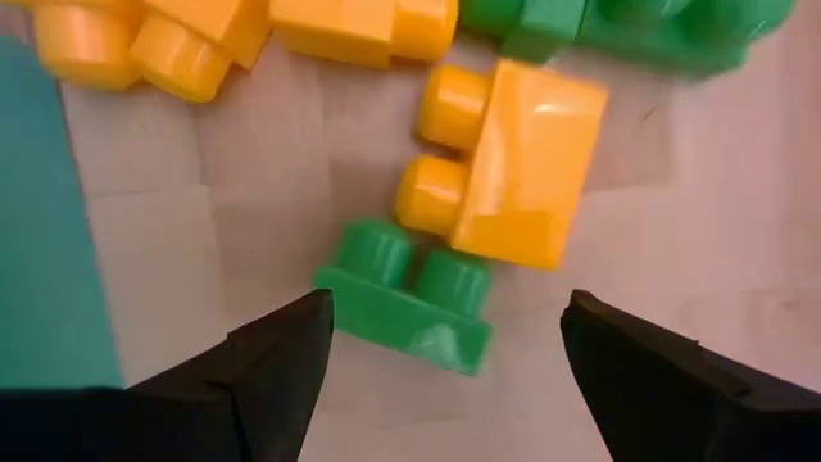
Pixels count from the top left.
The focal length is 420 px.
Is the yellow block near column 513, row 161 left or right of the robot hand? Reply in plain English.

Right, judging by the image.

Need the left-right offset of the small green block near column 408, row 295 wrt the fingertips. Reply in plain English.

That's 1.1 centimetres to the left.

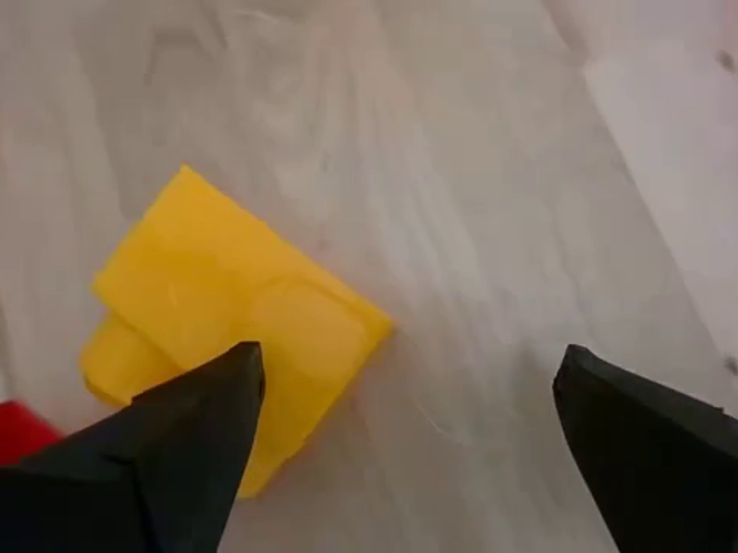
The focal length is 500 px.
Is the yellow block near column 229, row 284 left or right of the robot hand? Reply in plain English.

Left, judging by the image.

